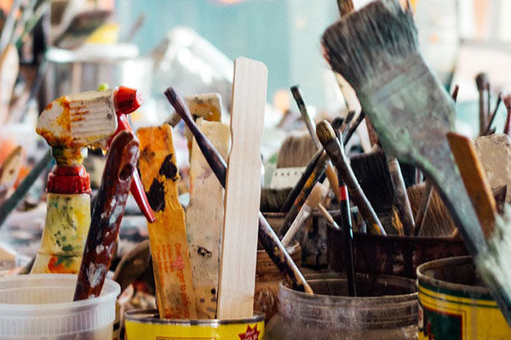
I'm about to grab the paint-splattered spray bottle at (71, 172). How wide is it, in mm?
65 millimeters.
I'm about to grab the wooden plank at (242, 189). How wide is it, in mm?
22 millimeters.
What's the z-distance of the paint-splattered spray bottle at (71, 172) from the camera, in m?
1.054 meters.
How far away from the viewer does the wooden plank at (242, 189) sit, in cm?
93.0 centimeters.
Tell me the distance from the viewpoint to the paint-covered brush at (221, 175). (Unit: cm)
94.7 centimeters.
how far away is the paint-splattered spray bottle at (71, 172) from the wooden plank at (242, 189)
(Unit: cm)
18.5 centimeters.
